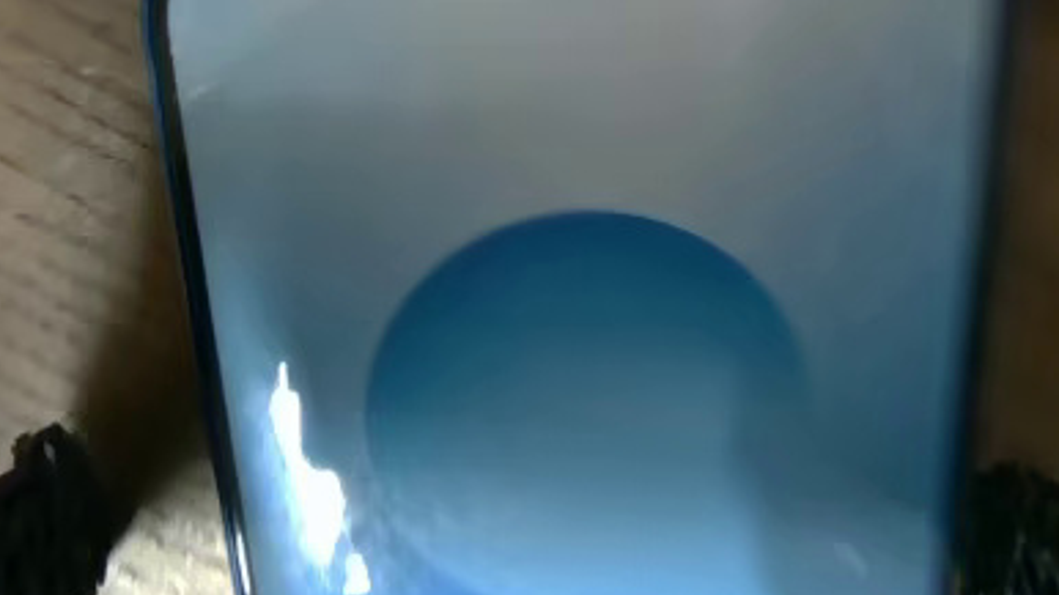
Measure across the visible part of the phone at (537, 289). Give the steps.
Actual size ≈ 8.1 cm
Edges: (187, 289), (980, 289)
Size in pixels = 980 − 187 = 793 px
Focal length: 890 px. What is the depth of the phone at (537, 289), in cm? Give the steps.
Depth = focal length × actual size / size in pixels = 890 × 8.1 / 793 = 9.1 cm
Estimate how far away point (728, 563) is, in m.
0.10
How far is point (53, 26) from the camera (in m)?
0.09
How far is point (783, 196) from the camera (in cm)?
8.7
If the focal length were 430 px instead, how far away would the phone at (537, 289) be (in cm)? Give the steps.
Depth = focal length × actual size / size in pixels = 430 × 8.1 / 793 = 4.4 cm
